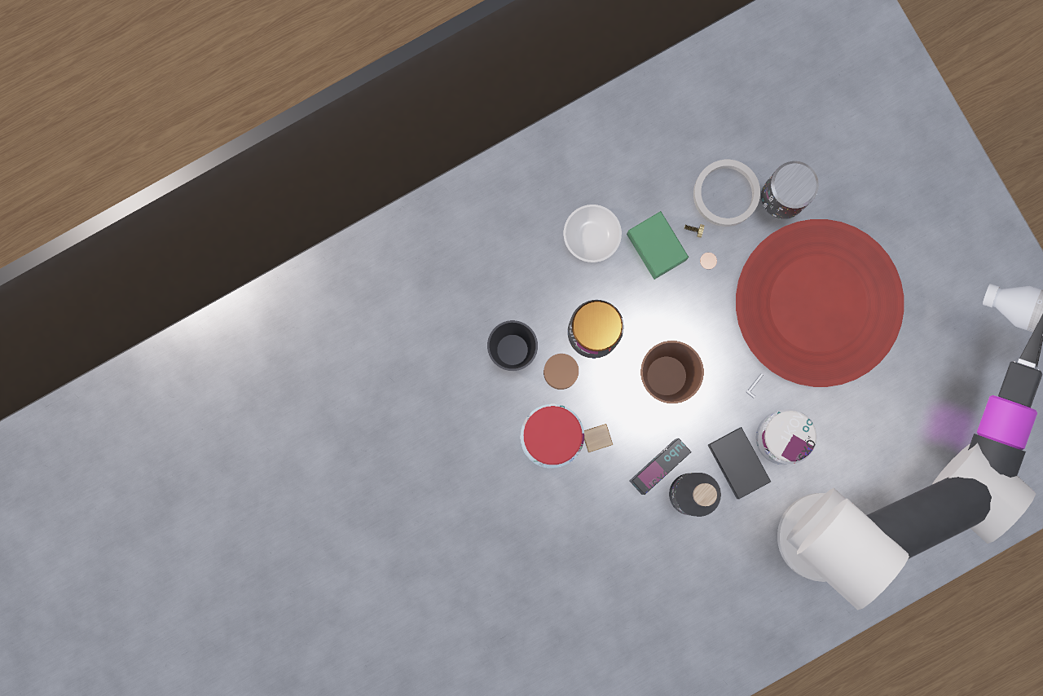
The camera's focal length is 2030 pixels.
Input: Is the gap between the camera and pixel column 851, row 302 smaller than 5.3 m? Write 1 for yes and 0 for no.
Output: 1
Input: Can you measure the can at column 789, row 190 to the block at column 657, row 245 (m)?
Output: 0.20 m
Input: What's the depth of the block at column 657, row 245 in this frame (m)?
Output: 2.87 m
